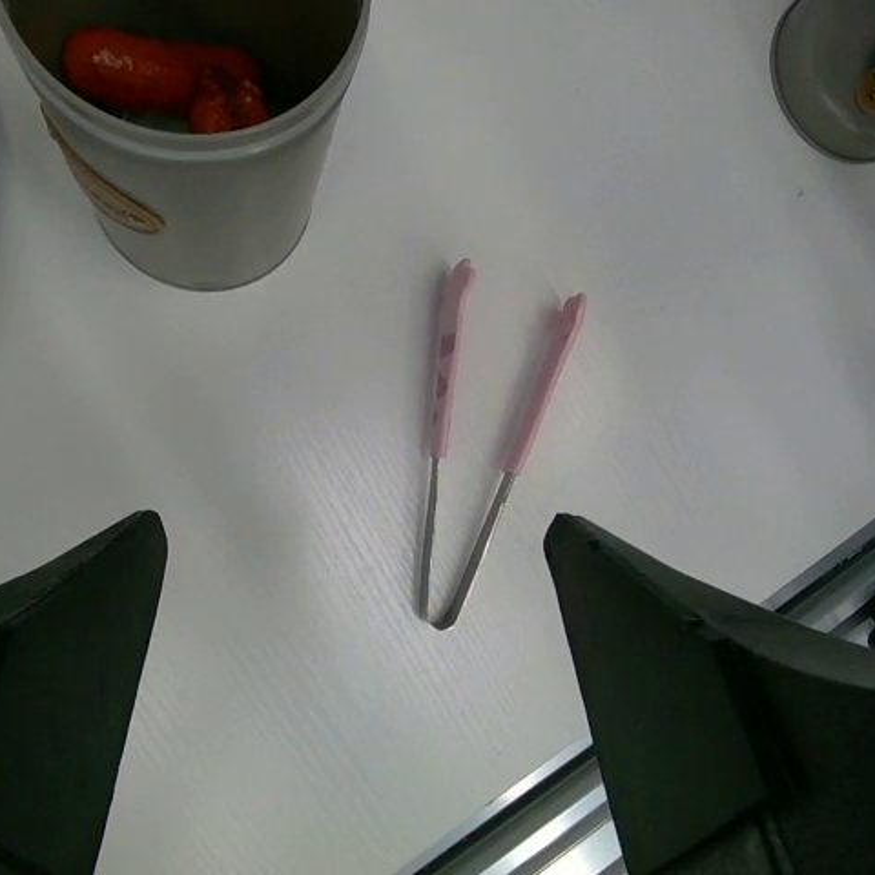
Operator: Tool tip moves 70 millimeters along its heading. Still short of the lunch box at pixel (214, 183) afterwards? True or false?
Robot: True.
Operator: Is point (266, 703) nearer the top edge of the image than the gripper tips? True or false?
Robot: False.
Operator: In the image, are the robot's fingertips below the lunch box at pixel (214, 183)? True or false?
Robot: True.
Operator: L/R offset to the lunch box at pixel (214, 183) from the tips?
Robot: Left by 48 millimeters.
